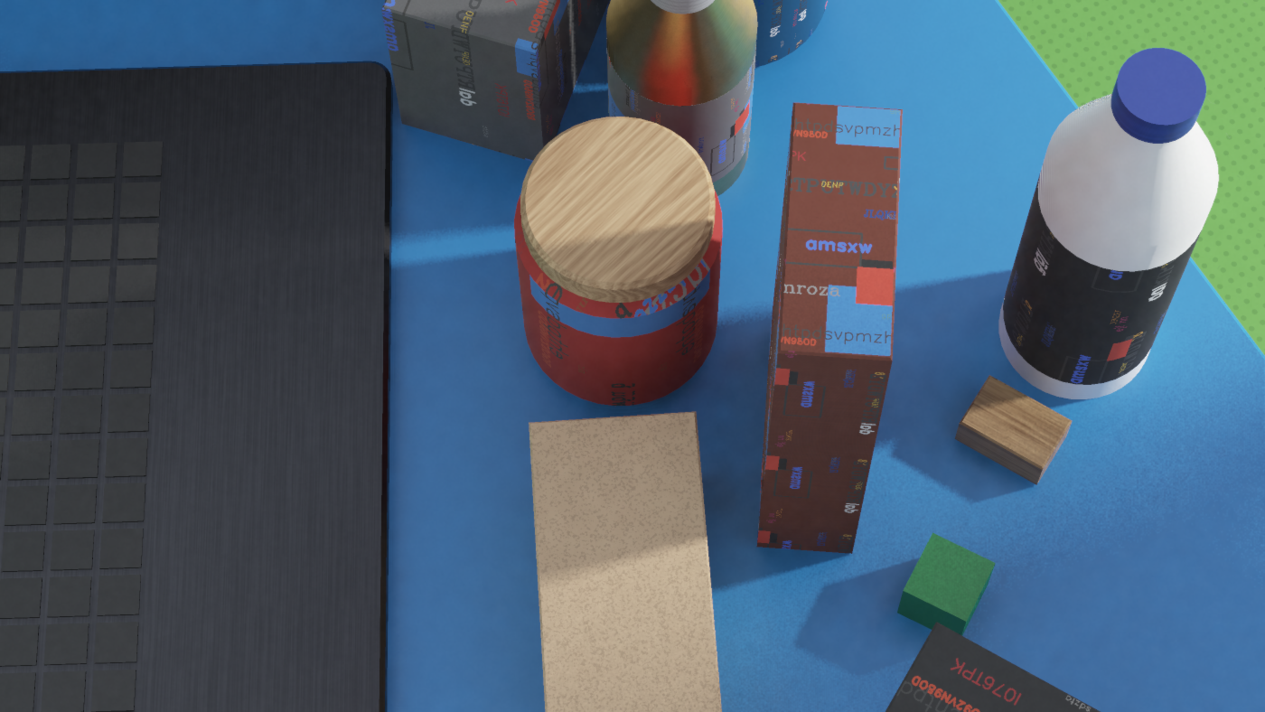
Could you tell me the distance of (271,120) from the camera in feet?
3.553

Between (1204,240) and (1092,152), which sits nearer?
(1092,152)

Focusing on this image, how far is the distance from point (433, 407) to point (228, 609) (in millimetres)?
117

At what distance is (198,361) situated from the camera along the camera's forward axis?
1038 millimetres

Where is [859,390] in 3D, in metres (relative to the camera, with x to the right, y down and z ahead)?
(0.076, 0.012, 0.870)

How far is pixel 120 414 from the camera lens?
1.028 m

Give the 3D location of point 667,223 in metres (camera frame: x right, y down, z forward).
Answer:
(0.013, -0.049, 0.954)

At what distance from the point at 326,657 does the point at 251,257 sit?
174mm

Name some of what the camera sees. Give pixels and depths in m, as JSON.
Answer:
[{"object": "bottle", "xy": [1110, 230], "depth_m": 0.915}]

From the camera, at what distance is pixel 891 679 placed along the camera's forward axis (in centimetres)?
99.5

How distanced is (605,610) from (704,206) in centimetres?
15.2

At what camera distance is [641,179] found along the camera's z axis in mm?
961

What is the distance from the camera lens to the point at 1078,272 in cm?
94.6

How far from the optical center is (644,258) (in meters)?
0.948

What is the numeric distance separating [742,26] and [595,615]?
232 mm

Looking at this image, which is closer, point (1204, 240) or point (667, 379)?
point (667, 379)

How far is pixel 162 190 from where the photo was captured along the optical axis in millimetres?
1070
